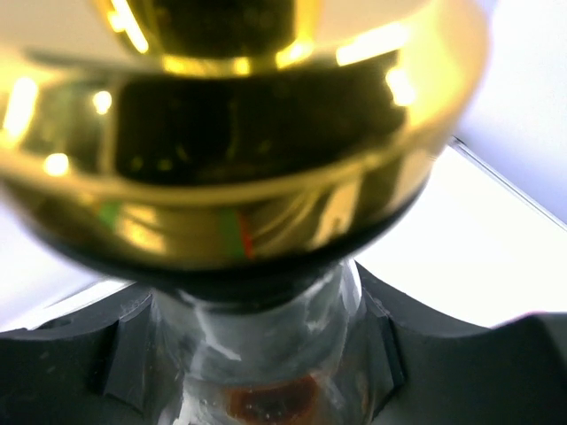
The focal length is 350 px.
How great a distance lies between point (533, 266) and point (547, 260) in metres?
0.029

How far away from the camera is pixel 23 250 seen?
0.442 meters

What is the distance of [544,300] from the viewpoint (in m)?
0.517

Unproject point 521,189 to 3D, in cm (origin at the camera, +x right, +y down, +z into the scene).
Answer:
(48.5, -5.8, 68.8)

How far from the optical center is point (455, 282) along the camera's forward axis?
1.774 ft

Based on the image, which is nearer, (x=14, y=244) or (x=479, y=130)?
(x=14, y=244)

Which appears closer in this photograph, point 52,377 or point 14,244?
point 52,377

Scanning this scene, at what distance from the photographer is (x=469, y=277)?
21.41 inches

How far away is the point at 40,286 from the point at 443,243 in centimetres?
63.4

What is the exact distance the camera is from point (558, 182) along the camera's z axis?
24.62 inches

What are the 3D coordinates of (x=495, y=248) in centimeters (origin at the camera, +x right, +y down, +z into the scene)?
(36.1, 5.1, 57.3)

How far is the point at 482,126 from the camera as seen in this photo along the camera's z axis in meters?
0.708

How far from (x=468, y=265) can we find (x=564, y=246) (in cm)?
17.1

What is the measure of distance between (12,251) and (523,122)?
84.3 centimetres

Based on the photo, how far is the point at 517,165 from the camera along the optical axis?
2.226 ft

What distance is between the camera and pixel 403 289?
0.538 metres

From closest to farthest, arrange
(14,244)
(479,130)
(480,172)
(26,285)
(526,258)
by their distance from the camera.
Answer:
(14,244)
(26,285)
(526,258)
(480,172)
(479,130)

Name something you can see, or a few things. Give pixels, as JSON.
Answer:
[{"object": "tall bottle", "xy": [258, 159]}]
